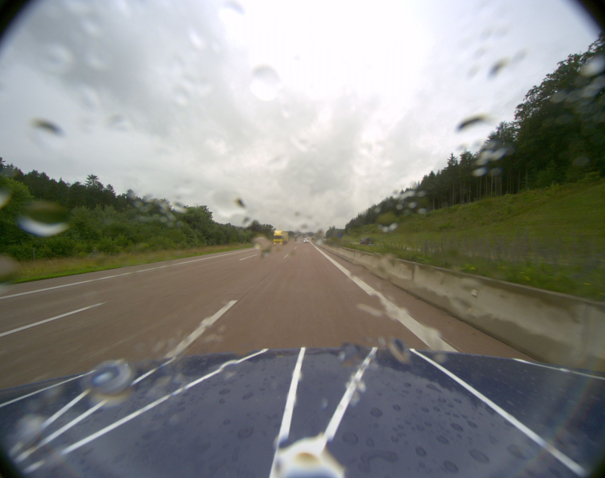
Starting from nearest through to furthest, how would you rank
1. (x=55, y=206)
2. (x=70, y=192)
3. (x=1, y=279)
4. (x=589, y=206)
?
(x=1, y=279) → (x=589, y=206) → (x=55, y=206) → (x=70, y=192)

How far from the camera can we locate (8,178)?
72.0ft

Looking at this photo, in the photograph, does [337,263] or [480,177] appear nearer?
[337,263]

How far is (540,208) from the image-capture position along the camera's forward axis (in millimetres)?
34702

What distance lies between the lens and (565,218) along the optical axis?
90.8ft

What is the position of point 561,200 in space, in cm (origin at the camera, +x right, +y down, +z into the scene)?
(4107, -604, 3366)

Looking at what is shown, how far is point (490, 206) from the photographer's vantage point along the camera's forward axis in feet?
151

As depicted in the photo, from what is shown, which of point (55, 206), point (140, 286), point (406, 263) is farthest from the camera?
point (55, 206)

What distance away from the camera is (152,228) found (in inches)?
1668

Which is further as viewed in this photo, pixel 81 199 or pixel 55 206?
pixel 81 199

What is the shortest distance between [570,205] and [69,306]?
170ft

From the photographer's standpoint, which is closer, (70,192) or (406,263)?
(406,263)

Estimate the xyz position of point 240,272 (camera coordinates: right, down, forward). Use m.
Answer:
(-3.23, 1.77, 11.03)

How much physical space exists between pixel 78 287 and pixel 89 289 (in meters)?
1.06

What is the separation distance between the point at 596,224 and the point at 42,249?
59416mm

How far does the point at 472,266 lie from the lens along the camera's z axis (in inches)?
205

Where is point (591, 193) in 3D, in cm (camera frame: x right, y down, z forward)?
(4193, -656, 3078)

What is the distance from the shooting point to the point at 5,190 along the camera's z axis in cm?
2075

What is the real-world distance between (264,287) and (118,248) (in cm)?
3213

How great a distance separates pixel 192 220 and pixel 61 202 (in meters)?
30.1

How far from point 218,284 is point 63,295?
16.0 ft

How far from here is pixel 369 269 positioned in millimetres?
9440

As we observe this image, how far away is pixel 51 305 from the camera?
604 centimetres
